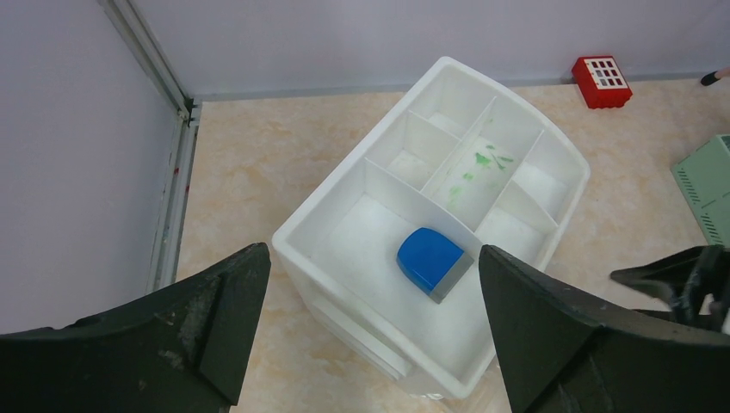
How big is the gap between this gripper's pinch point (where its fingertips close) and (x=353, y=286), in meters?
0.158

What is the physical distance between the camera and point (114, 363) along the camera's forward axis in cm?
6.1

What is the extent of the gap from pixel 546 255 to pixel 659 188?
0.444m

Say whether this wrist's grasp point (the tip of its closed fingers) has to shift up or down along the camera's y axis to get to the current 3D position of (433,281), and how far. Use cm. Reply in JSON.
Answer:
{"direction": "down", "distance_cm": 3.8}

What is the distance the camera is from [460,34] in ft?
2.027

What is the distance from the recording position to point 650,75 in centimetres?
72.8

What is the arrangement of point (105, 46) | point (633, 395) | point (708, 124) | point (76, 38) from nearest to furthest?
point (633, 395), point (76, 38), point (105, 46), point (708, 124)

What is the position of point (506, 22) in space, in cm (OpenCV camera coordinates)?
(22.3, -30.2, 60.6)

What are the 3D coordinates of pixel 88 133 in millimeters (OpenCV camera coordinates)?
(-345, -89, 449)

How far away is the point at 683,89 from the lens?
693mm

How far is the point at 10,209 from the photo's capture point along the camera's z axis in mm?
340

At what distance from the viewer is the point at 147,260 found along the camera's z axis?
56.0 cm

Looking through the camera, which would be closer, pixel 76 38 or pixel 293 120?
pixel 76 38

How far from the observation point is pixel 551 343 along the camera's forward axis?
89 millimetres

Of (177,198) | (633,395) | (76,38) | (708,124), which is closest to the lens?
(633,395)

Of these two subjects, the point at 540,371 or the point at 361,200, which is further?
the point at 361,200

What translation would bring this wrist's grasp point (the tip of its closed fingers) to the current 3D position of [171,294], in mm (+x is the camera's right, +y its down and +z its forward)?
(-49, 3, -58)

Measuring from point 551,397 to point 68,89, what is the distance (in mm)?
542

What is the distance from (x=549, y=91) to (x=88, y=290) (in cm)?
77.4

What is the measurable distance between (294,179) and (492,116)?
33.7 centimetres

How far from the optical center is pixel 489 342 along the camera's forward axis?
0.883 ft

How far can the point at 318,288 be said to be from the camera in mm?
266

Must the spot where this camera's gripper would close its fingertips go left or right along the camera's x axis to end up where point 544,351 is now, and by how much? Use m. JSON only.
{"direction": "right", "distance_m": 0.043}

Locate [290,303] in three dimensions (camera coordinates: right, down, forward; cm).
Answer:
(-10.8, 12.9, 49.6)

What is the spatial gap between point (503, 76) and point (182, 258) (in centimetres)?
63.7

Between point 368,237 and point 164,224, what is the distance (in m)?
0.423

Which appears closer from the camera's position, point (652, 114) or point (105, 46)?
point (105, 46)
